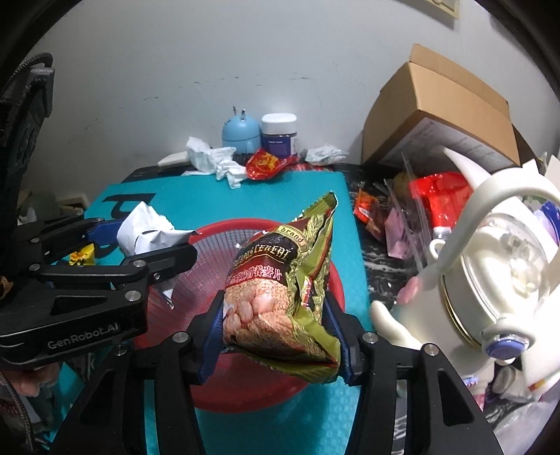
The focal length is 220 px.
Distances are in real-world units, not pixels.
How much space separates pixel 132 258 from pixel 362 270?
220 mm

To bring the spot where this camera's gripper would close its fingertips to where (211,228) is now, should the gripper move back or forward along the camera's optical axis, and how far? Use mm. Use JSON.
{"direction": "forward", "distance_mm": 89}

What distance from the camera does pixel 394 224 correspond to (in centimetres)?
24.6

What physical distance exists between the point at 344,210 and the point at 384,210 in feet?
0.20

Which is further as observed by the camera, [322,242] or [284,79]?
[284,79]

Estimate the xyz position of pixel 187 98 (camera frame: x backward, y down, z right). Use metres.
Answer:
(-0.385, -0.321, -0.202)

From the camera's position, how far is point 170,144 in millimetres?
473

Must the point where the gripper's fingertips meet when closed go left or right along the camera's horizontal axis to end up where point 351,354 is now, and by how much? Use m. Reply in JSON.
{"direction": "right", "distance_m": 0.026}

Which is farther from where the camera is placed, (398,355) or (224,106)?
(224,106)

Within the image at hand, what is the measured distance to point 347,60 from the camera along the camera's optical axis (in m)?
0.29

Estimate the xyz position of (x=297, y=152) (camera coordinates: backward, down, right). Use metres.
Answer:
(-0.417, -0.177, 0.044)

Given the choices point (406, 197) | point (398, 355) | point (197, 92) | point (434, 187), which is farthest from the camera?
point (197, 92)

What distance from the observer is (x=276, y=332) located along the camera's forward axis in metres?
0.07

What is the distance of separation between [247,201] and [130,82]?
471 mm

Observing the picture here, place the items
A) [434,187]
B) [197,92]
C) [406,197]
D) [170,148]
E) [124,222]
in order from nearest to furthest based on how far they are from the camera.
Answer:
1. [124,222]
2. [434,187]
3. [406,197]
4. [197,92]
5. [170,148]

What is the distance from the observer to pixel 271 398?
0.11 metres

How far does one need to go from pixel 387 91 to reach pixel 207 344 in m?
0.36

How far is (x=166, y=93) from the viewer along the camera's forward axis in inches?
14.76

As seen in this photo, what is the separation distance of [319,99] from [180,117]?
1.058 ft

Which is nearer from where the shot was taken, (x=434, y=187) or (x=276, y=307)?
(x=276, y=307)

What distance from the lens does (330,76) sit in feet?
1.06

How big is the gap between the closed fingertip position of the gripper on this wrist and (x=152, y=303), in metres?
0.13

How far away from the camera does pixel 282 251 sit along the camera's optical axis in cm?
9.5

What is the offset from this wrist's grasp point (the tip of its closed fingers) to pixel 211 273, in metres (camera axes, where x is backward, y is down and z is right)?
(-0.098, 0.002, -0.071)

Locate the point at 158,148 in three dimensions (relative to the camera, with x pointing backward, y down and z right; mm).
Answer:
(-482, -244, -317)

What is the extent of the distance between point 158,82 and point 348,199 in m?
0.50

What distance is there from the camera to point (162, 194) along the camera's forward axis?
0.38 m
